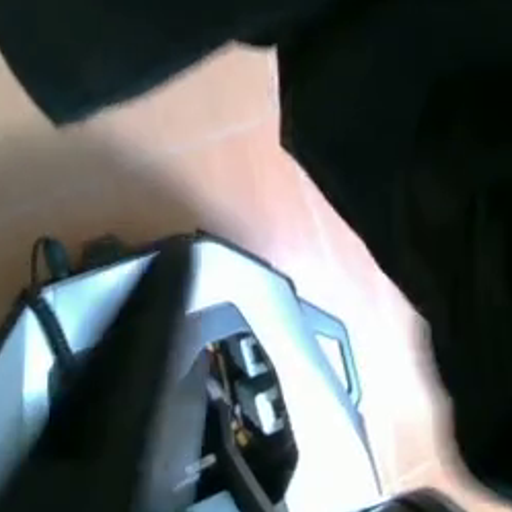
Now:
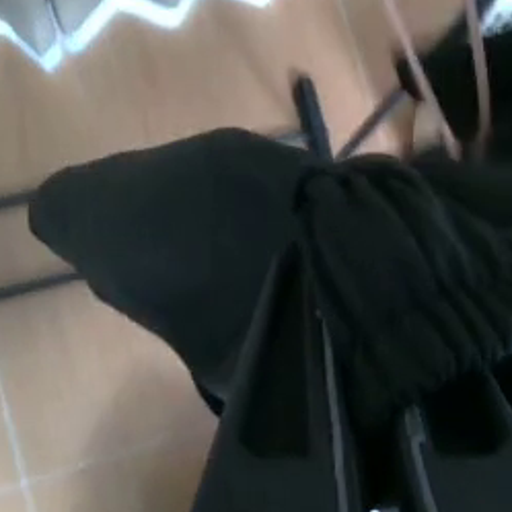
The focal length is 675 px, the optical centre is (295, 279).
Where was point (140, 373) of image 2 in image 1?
out of view
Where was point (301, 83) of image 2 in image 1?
out of view
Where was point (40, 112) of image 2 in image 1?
out of view
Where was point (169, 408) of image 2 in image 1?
out of view
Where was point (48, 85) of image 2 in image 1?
out of view
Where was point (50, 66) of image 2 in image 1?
out of view
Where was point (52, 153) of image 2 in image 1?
out of view
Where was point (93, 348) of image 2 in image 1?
out of view
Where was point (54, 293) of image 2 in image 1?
out of view
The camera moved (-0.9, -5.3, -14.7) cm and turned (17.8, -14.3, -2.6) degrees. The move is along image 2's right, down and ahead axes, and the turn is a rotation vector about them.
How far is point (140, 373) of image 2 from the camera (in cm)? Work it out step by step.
Same point in image 1: out of view, so can't triangulate
Depth by eye: about 125.5 cm
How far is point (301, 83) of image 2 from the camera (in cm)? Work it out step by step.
Same point in image 1: out of view, so can't triangulate
Depth by eye: about 136.1 cm
